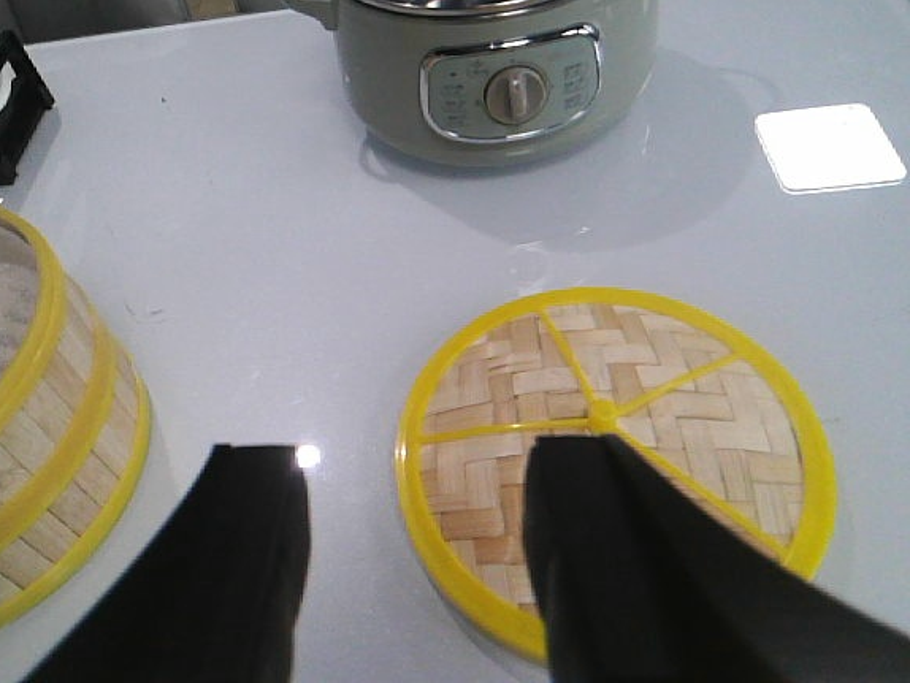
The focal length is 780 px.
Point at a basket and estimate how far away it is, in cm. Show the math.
Pixel: (13, 496)
Edge pixels: (22, 221), (22, 612)
Apparent span = 612 − 221 = 391 px
Physical span ≈ 20.6 cm
Depth = focal length × physical span ÷ apparent span = 780 × 20.6 ÷ 391 = 41.1 cm
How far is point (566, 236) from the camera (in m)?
0.538
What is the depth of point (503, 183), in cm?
58.2
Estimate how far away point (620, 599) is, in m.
0.079
